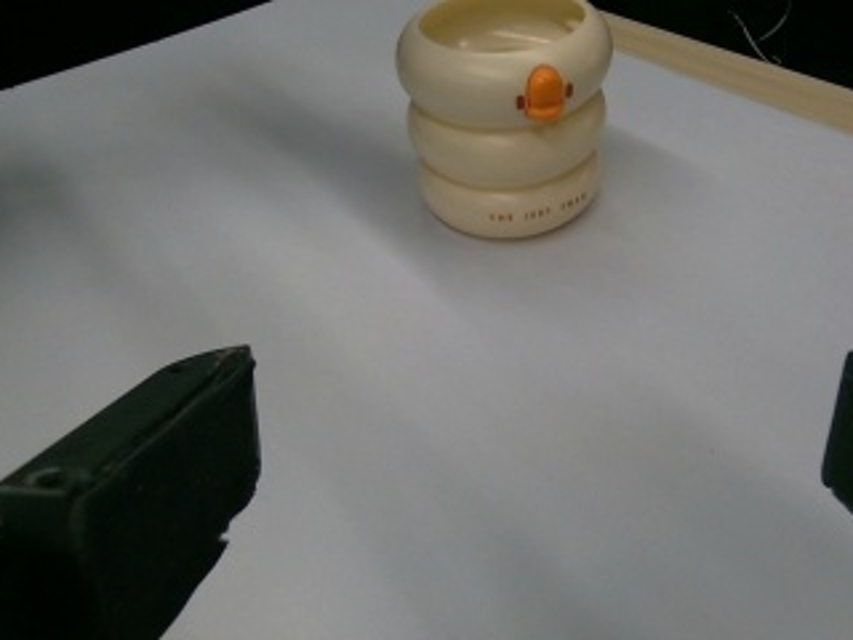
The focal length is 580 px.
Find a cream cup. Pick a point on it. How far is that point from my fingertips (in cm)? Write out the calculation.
Where the fingertips would meet: pixel (527, 353), depth ≈ 11.2 cm
Cream cup: pixel (505, 113), depth ≈ 25.0 cm
Ahead = object depth - fingertip depth = 25.0 - 11.2 = 13.8 cm
Right of the fingertips ≈ 0.1 cm
Down from the fingertips ≈ -9.6 cm
Distance = √(ahead² + right² + down²) = √(13.8² + 0.1² + (-9.6)²) = 16.8 cm
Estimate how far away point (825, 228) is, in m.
0.298
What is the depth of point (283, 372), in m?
0.265
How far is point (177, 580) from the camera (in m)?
0.067
